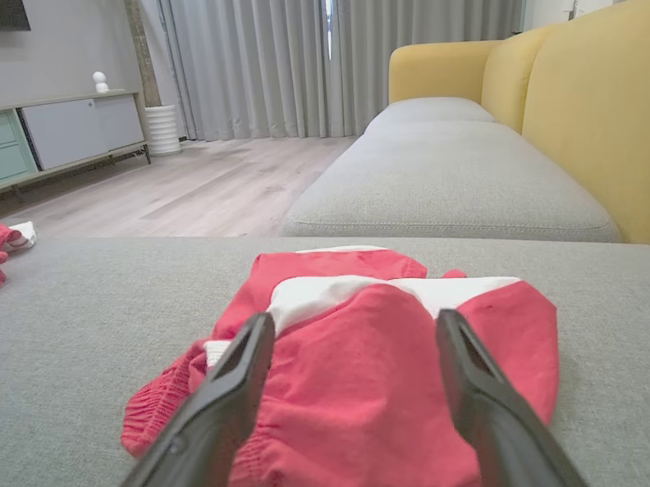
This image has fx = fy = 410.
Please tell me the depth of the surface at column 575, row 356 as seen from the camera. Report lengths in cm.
about 24.4 centimetres
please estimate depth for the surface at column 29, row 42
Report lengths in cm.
about 257.5 centimetres
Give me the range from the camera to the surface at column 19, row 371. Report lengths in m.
about 0.279 metres
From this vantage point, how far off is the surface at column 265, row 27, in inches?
about 143.0 inches
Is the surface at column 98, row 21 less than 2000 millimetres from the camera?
no
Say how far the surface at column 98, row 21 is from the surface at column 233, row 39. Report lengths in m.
about 1.052 metres
